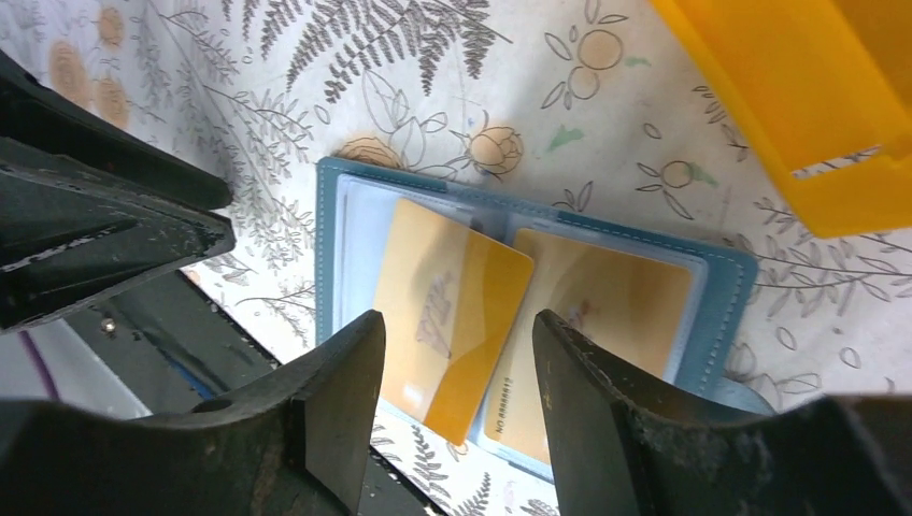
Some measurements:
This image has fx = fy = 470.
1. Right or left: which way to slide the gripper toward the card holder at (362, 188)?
left
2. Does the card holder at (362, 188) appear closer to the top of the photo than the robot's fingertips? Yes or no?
yes
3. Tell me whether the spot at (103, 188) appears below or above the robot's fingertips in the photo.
above
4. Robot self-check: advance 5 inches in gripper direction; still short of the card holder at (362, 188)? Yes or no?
no
